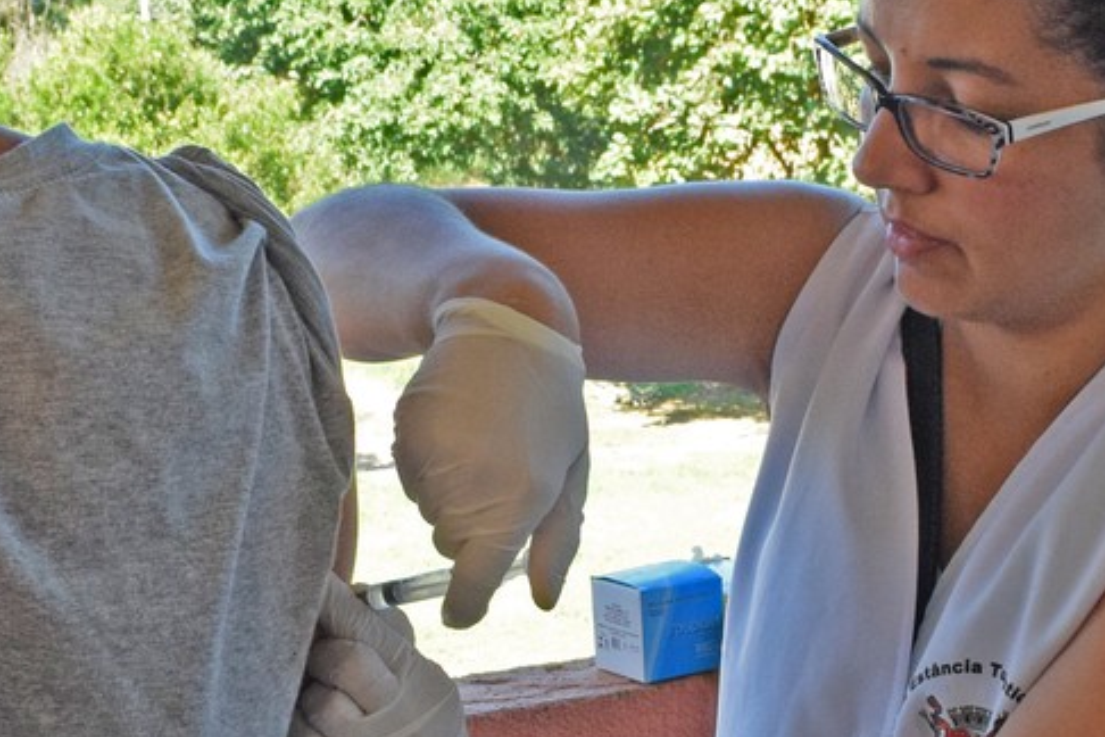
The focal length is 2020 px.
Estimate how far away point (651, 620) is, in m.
2.877
